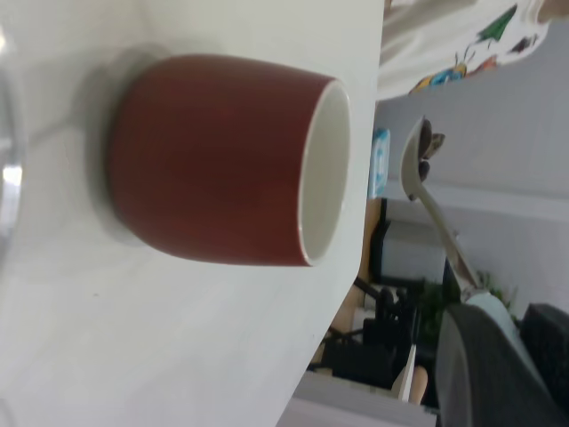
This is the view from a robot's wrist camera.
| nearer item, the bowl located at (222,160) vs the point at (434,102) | the bowl located at (222,160) |
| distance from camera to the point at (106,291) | 25 cm |
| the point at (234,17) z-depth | 32 cm |
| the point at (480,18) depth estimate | 106 cm |
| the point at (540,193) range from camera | 153 cm |
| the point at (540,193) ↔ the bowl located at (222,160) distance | 152 cm |
